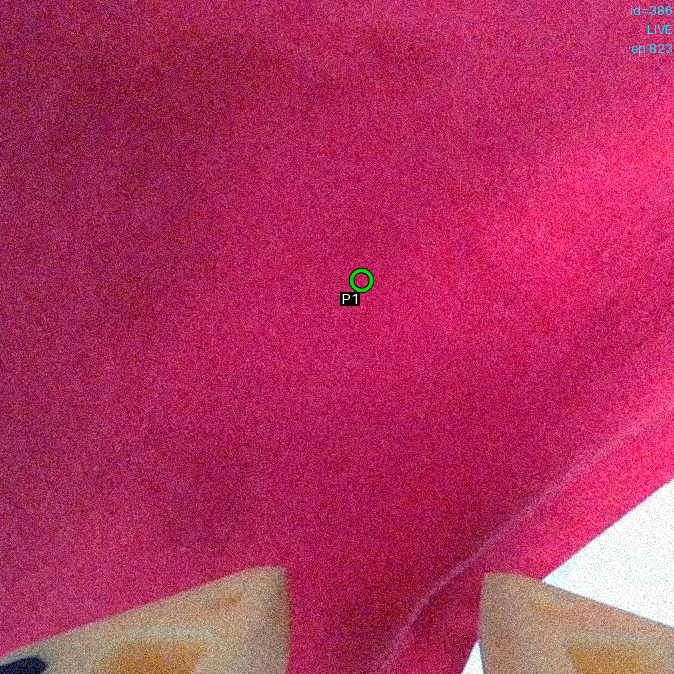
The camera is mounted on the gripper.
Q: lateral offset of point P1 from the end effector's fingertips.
Left 0.2 inches.
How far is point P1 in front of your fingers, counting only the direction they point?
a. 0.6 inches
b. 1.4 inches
b. 1.4 inches
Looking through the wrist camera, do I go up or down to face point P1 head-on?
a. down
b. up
b. up
